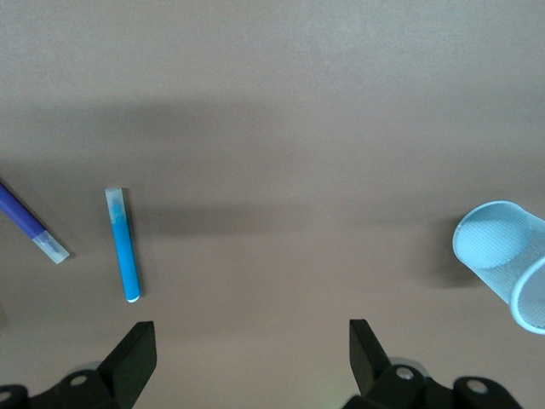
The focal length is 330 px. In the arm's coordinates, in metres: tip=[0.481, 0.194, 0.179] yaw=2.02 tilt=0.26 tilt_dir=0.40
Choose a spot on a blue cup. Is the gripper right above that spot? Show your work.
Blue cup: pixel (507, 260)
Going straight down, the gripper lands at: (263, 198)
Error right in the picture ≈ 0.216 m
Error up in the picture ≈ -0.036 m
Picture right, in the arm's axes = (cos(yaw), sin(yaw)) = (cos(2.02), sin(2.02)) = (-0.434, 0.901)
Picture up, in the arm's axes = (-sin(yaw), cos(yaw)) = (-0.901, -0.434)
Move = error right · picture right + error up · picture up = 0.216 · (-0.434, 0.901) + (-0.036) · (-0.901, -0.434) = (-0.061, 0.210) m
Target = tip + move = (0.481, 0.194) + (-0.061, 0.210) = (0.420, 0.404) m
Length of the move = √((-0.061)² + 0.210²) = 0.219 m
Lined up (within 0.02 m)? 0.219 ≥ 0.02, so no
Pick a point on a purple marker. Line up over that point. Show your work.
Purple marker: pixel (33, 225)
Going straight down, the gripper lands at: (263, 198)
Error right in the picture ≈ -0.234 m
Error up in the picture ≈ -0.024 m
Picture right, in the arm's axes = (cos(yaw), sin(yaw)) = (cos(2.02), sin(2.02)) = (-0.434, 0.901)
Picture up, in the arm's axes = (-sin(yaw), cos(yaw)) = (-0.901, -0.434)
Move = error right · picture right + error up · picture up = -0.234 · (-0.434, 0.901) + (-0.024) · (-0.901, -0.434) = (0.123, -0.200) m
Target = tip + move = (0.481, 0.194) + (0.123, -0.200) = (0.604, -0.006) m
Length of the move = √(0.123² + (-0.200)²) = 0.235 m
Lined up to begin with (within 0.02 m)? 0.235 ≥ 0.02, so no
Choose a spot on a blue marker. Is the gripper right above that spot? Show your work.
Blue marker: pixel (123, 244)
Going straight down, the gripper lands at: (263, 198)
Error right in the picture ≈ -0.145 m
Error up in the picture ≈ -0.045 m
Picture right, in the arm's axes = (cos(yaw), sin(yaw)) = (cos(2.02), sin(2.02)) = (-0.434, 0.901)
Picture up, in the arm's axes = (-sin(yaw), cos(yaw)) = (-0.901, -0.434)
Move = error right · picture right + error up · picture up = -0.145 · (-0.434, 0.901) + (-0.045) · (-0.901, -0.434) = (0.103, -0.111) m
Target = tip + move = (0.481, 0.194) + (0.103, -0.111) = (0.584, 0.083) m
Length of the move = √(0.103² + (-0.111)²) = 0.151 m
Lined up (within 0.02 m)? 0.151 ≥ 0.02, so no
